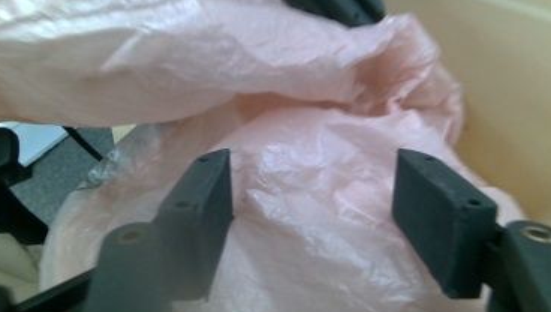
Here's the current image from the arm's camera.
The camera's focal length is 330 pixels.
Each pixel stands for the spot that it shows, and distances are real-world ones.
Euclidean the spot at (x=32, y=243)–the spot at (x=439, y=18): 70.3 cm
depth at the spot at (x=473, y=282): 7.1 cm
the spot at (x=536, y=182) depth (from camera): 23.7 cm
the spot at (x=547, y=183) z distance from camera: 23.0 cm
sensor-to-spot at (x=396, y=6) distance: 21.6 cm
the spot at (x=542, y=128) distance from viewpoint: 21.1 cm
3D dist the spot at (x=536, y=182) to the spot at (x=547, y=183): 0.7 cm
the spot at (x=32, y=243) camera distance: 58.6 cm
